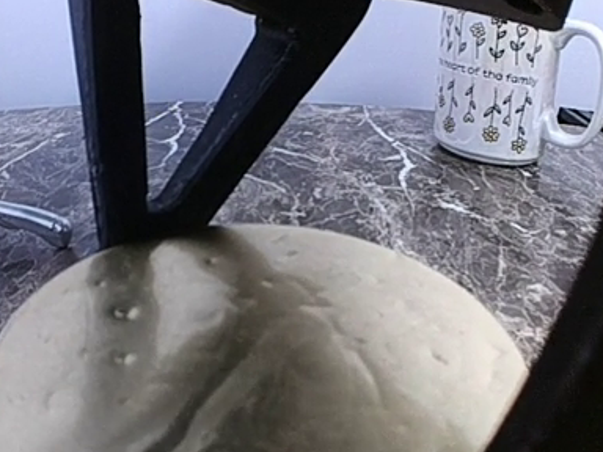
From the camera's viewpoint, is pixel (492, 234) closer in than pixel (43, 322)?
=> no
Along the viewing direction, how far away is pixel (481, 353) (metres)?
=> 0.076 metres
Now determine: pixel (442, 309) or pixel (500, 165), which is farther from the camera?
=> pixel (500, 165)
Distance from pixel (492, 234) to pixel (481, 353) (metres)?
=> 0.203 metres
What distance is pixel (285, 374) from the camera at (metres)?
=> 0.070 metres
